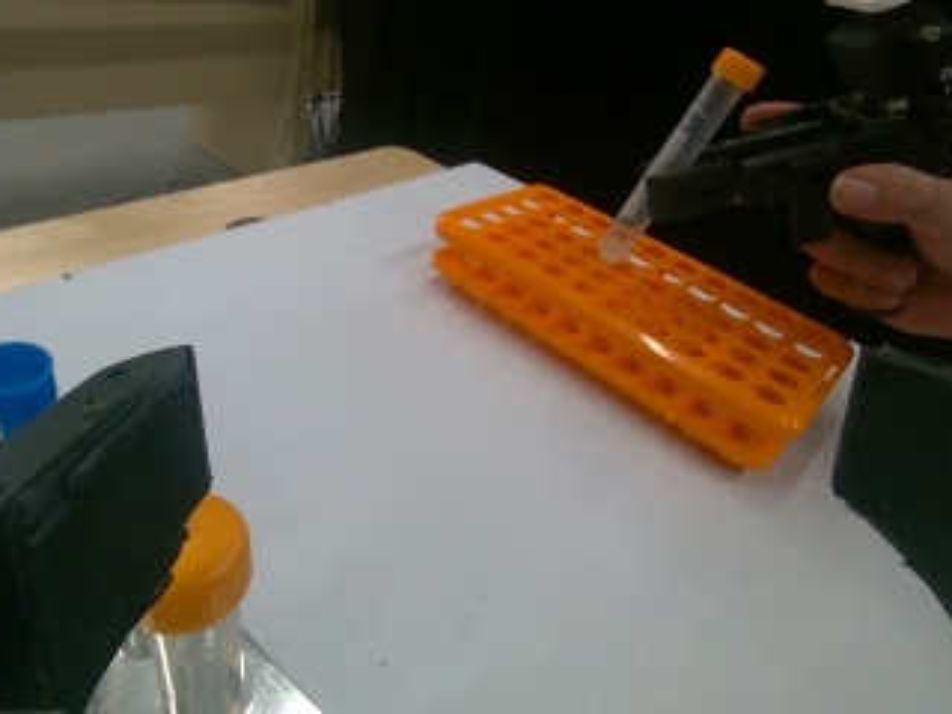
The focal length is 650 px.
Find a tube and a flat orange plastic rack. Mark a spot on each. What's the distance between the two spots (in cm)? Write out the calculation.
Tube: at (676, 159), depth ≈ 31.6 cm
Flat orange plastic rack: at (653, 319), depth ≈ 36.0 cm
Gap in the image plane ≈ 7.6 cm
Depth gap = 36.0 − 31.6 = 4.4 cm
Straight-line distance = √(gap in the image plane² + depth gap²) = √(7.6² + 4.4²) = 8.8 cm
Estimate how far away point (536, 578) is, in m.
0.268
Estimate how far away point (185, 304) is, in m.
0.368
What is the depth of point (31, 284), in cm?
35.4
